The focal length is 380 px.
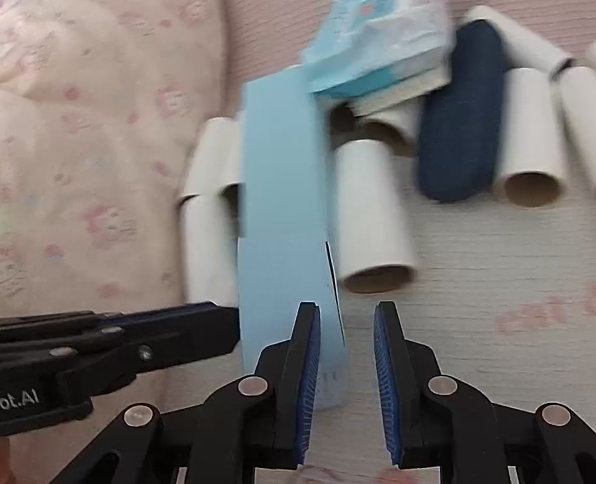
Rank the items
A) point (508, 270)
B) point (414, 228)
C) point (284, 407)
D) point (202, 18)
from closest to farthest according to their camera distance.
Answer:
1. point (284, 407)
2. point (508, 270)
3. point (414, 228)
4. point (202, 18)

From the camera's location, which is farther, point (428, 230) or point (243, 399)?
point (428, 230)

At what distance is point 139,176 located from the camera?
11.29 inches

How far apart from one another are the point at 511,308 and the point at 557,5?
28.0 centimetres

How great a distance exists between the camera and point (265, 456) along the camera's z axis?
0.07 meters

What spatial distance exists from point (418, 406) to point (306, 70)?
228 mm

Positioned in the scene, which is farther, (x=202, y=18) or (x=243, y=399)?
(x=202, y=18)

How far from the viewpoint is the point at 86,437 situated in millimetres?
201

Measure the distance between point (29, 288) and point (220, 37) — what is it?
13.40 inches

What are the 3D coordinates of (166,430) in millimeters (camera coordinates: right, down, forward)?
(-30, 41, 72)

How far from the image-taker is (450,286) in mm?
210

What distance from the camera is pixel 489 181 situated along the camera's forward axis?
207mm

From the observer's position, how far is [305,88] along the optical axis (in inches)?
9.88

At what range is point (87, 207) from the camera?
0.25 meters

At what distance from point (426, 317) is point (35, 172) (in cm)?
29.1

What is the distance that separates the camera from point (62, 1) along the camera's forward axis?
11.00 inches

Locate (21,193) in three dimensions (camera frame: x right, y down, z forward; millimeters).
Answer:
(-205, -30, 221)
